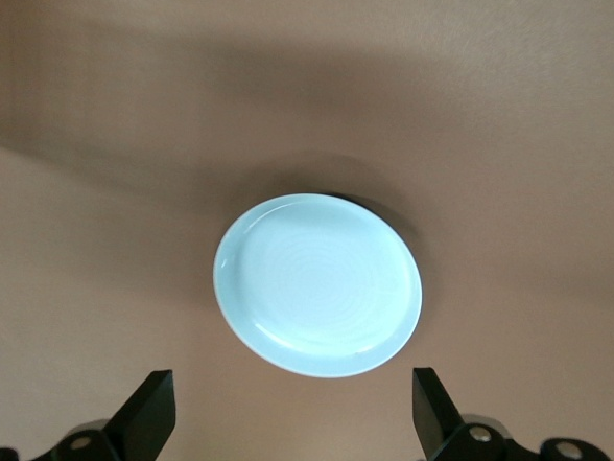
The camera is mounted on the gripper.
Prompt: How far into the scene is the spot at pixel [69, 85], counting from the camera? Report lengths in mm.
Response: From the viewpoint of this photo, the spot at pixel [69, 85] is 345 mm away.

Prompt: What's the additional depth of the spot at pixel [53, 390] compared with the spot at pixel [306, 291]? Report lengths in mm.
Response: In this image, the spot at pixel [53, 390] is behind the spot at pixel [306, 291] by roughly 136 mm.

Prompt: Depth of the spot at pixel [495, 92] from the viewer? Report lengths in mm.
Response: The distance between the lens and the spot at pixel [495, 92] is 276 mm.

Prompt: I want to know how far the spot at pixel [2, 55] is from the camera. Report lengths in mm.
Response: In camera coordinates, the spot at pixel [2, 55] has a depth of 348 mm.

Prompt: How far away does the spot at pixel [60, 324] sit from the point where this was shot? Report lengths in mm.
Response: From the lens, the spot at pixel [60, 324] is about 459 mm away.

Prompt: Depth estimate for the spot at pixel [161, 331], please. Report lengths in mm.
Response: In this image, the depth of the spot at pixel [161, 331] is roughly 431 mm.

